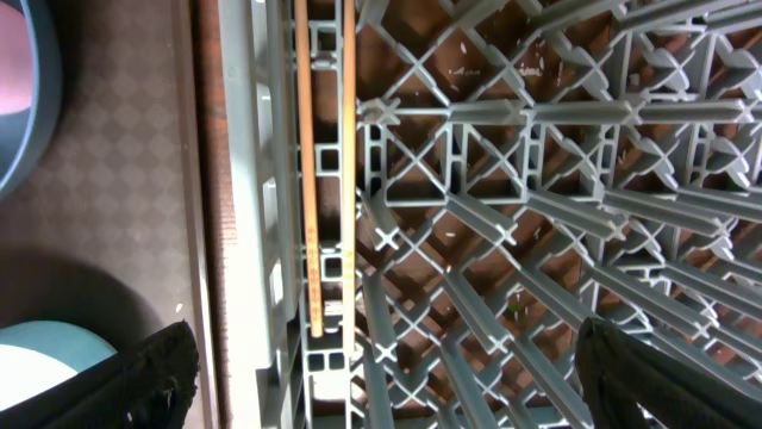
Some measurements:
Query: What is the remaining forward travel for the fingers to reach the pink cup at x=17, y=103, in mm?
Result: 140 millimeters
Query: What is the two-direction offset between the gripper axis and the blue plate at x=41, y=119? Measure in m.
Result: Left by 0.162 meters / up by 0.036 meters
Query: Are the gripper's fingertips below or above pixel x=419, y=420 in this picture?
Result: Above
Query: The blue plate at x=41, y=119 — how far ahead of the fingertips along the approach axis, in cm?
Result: 11.2 centimeters
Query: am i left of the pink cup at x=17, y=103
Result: Nope
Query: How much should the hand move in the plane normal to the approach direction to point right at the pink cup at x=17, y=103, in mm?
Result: Left by 196 millimeters / up by 39 millimeters
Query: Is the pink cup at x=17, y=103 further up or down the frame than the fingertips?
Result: Up
